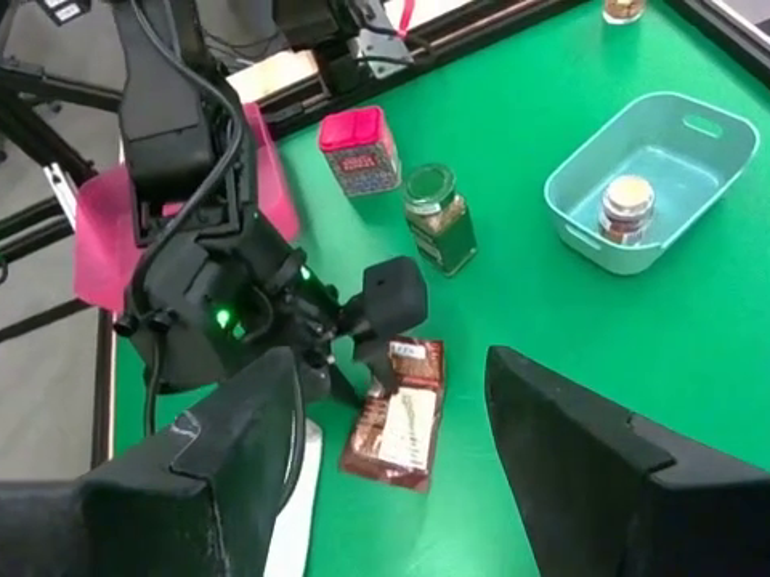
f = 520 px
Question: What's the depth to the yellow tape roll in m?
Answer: I don't see any yellow tape roll in this image.

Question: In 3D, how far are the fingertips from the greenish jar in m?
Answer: 0.329 metres

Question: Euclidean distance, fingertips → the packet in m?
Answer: 0.337 metres

